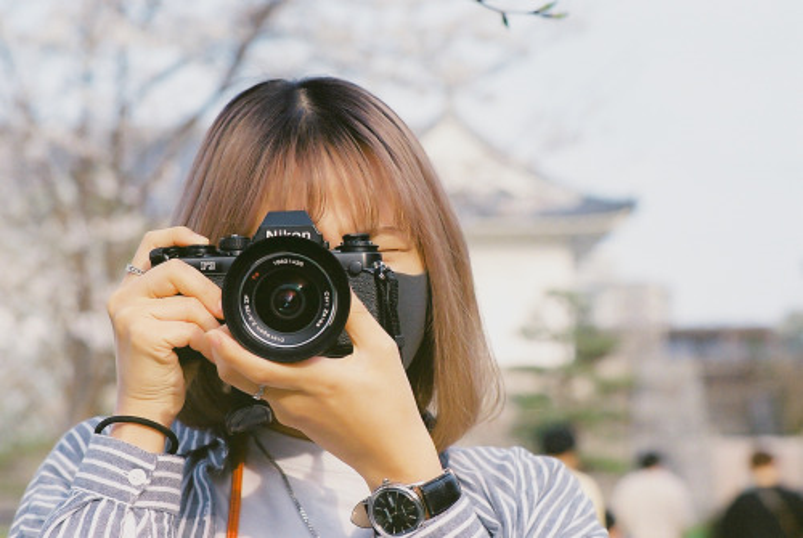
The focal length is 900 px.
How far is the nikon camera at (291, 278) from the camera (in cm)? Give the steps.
Edges: (150, 266), (371, 240)
Actual size ≈ 23.8 cm
Size in the image = √((371 − 150)² + (266 − 240)²) = 223 px
Depth = focal length × actual size / size in the image = 900 × 23.8 / 223 = 96.1 cm
